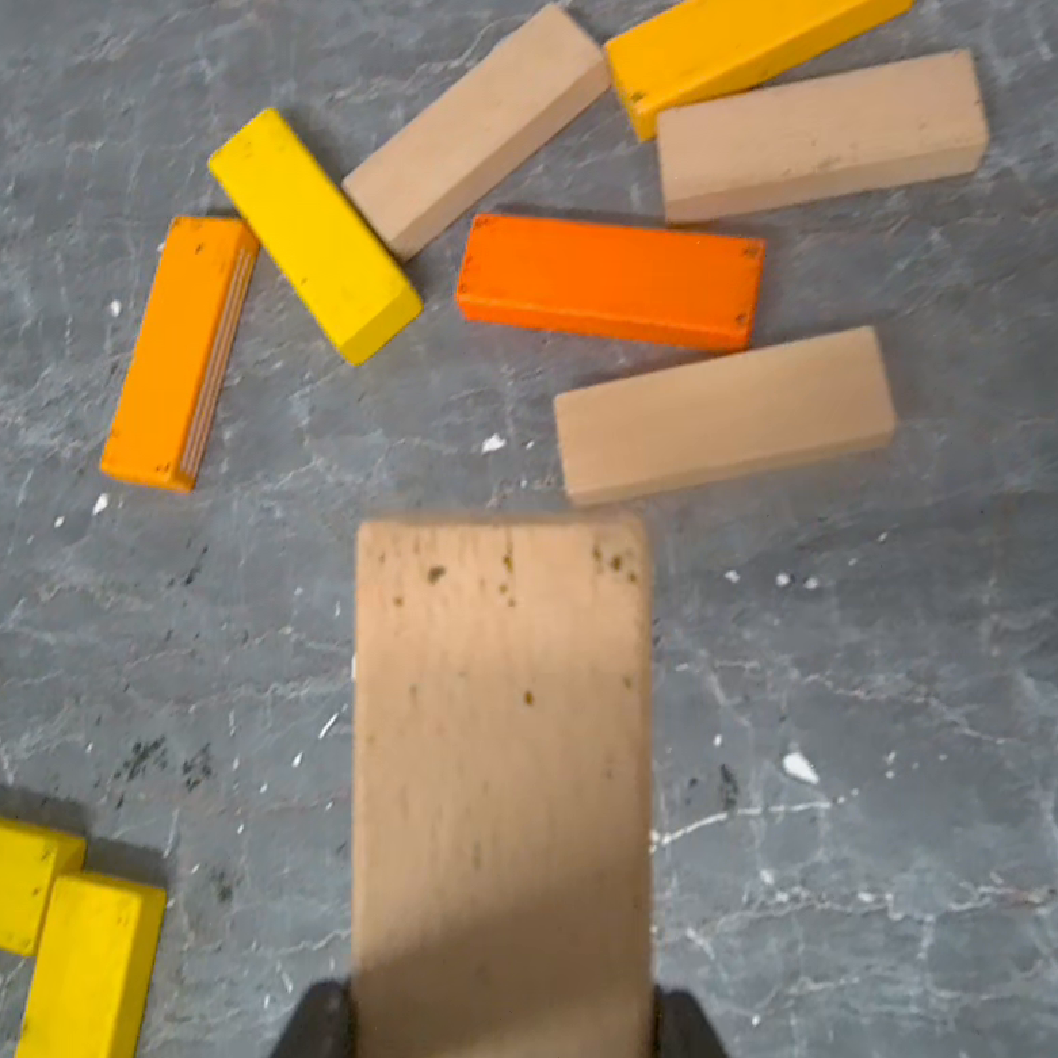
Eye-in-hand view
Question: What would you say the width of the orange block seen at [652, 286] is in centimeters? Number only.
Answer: 3.2

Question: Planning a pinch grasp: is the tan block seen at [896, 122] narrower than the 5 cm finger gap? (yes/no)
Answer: Yes.

